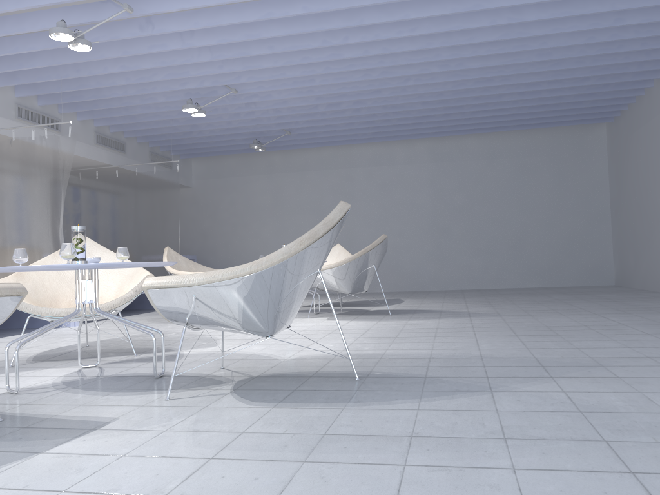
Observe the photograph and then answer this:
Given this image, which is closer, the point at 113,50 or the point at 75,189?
the point at 113,50

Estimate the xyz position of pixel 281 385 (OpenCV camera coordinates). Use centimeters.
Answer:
(-20, 57, 235)

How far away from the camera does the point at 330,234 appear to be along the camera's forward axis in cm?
232

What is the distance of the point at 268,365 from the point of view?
2.84 m

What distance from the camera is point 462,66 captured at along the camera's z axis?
19.4 feet

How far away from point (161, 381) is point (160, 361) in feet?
2.01

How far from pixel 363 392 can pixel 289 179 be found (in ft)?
26.6

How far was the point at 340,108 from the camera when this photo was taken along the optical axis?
23.7 feet

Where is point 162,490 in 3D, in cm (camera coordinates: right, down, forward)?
(-37, 54, 127)

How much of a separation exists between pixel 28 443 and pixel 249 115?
20.5ft

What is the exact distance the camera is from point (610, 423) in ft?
5.40

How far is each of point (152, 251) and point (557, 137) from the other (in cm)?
644

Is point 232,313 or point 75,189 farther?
point 75,189

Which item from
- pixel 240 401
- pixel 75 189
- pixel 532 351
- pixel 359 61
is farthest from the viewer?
pixel 75 189

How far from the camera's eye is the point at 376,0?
4.33 meters

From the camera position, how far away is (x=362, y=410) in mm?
1895

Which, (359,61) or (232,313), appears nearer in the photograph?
(232,313)

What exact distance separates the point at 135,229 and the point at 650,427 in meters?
7.16

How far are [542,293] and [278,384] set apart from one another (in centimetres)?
599

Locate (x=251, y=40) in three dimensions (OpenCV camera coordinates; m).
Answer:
(-0.68, -1.79, 4.93)

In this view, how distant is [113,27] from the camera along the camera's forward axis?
480cm

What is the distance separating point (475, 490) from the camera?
47.4 inches

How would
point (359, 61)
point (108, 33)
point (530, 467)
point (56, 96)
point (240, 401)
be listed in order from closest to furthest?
point (530, 467) → point (240, 401) → point (108, 33) → point (359, 61) → point (56, 96)
